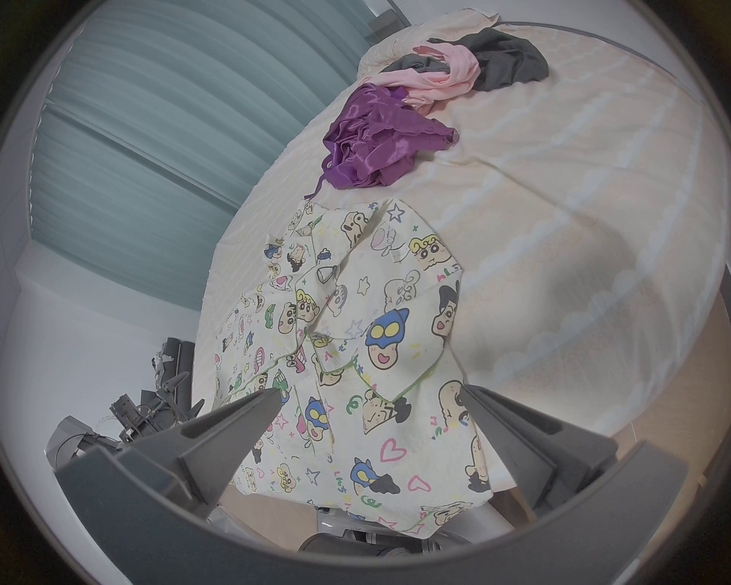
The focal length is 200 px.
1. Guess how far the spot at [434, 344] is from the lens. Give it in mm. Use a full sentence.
The distance between the lens and the spot at [434, 344] is 150 mm.
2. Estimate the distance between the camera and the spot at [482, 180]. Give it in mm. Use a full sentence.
The distance from the camera to the spot at [482, 180] comes out to 176 mm.
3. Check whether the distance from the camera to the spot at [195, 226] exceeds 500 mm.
yes
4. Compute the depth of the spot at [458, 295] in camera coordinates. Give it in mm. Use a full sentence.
The camera is separated from the spot at [458, 295] by 163 mm.
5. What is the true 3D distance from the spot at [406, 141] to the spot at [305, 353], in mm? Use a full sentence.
Between the spot at [406, 141] and the spot at [305, 353], the distance is 310 mm.
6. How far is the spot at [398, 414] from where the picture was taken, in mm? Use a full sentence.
The scene depth at the spot at [398, 414] is 147 mm.
